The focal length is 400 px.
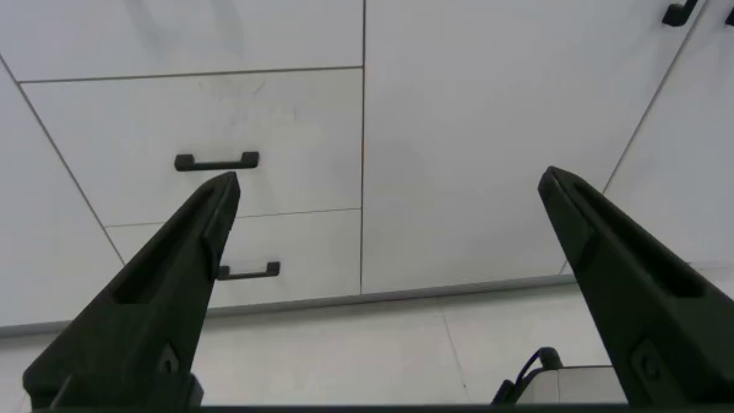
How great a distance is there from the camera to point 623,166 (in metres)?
0.61

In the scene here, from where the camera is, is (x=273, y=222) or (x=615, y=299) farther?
(x=273, y=222)

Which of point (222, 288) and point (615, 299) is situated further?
point (222, 288)

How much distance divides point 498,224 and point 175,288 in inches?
24.80

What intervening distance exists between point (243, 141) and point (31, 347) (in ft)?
2.04

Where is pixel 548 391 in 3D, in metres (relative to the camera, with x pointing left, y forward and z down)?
(-0.228, 0.502, 0.233)

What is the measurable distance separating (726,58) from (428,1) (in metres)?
0.41

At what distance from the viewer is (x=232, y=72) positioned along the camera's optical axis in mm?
441

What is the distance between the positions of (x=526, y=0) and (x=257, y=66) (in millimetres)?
301

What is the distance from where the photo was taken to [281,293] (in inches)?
27.41

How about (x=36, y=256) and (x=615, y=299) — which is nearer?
(x=615, y=299)

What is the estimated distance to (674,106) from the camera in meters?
0.55

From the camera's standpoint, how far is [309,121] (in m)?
0.49

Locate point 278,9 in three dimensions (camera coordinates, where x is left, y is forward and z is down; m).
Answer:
(0.090, 0.405, -0.201)

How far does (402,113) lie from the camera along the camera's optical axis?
1.645 feet

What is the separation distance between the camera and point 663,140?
590mm

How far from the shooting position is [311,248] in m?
0.64
